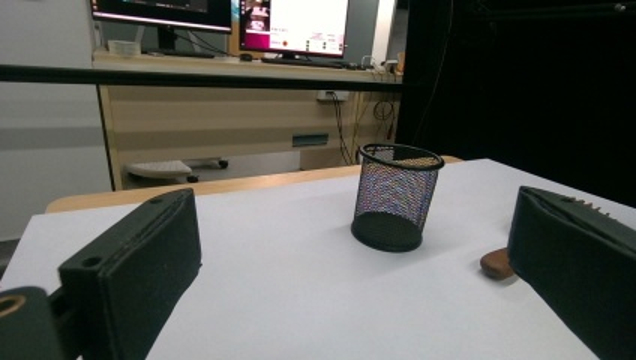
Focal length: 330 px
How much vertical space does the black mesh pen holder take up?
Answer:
9.7 centimetres
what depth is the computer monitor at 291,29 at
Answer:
168.3 centimetres
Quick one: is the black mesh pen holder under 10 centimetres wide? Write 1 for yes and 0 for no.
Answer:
1
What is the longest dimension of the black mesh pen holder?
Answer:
12.3 centimetres
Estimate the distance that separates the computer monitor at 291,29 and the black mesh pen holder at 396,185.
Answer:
158.4 centimetres
